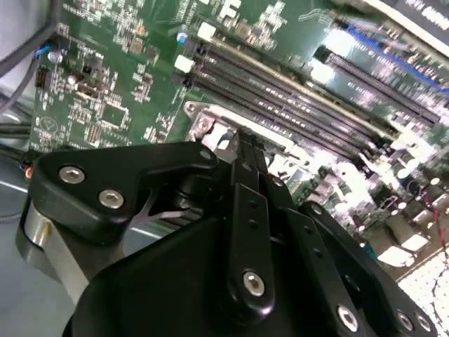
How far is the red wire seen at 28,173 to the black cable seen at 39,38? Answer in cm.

10 cm

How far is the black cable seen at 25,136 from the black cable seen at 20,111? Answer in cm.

2 cm

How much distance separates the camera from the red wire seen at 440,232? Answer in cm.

19 cm

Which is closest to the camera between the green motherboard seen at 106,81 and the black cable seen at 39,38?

The black cable

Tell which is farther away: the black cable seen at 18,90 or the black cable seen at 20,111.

The black cable seen at 20,111

